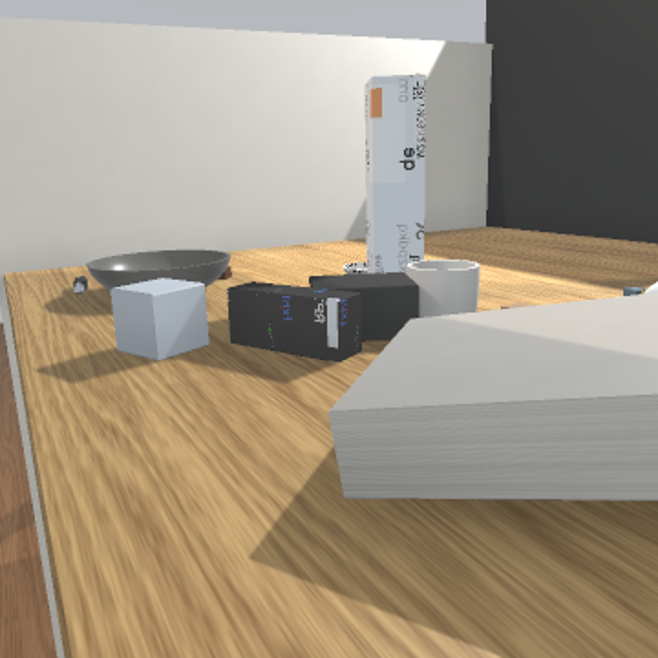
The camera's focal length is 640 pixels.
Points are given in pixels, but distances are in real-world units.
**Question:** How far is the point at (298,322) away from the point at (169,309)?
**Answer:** 96 mm

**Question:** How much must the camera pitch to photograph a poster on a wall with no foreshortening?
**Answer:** 15 degrees

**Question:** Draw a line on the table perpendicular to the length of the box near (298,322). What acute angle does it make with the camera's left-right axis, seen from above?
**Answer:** 55 degrees

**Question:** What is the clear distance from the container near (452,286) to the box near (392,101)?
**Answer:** 34 mm

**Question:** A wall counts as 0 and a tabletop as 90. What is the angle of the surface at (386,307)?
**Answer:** 0 degrees

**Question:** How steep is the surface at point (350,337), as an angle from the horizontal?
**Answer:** 90 degrees

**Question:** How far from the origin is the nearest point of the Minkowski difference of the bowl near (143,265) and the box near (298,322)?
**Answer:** 151 mm

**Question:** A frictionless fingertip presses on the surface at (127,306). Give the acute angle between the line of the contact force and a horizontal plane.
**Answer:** 0 degrees

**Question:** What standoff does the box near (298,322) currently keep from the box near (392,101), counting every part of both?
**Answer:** 148 mm

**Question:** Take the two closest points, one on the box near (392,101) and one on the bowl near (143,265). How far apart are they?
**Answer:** 151 mm

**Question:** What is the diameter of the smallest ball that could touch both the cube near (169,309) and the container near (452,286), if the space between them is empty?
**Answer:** 177 mm

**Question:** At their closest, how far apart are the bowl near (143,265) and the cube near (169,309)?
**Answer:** 119 mm

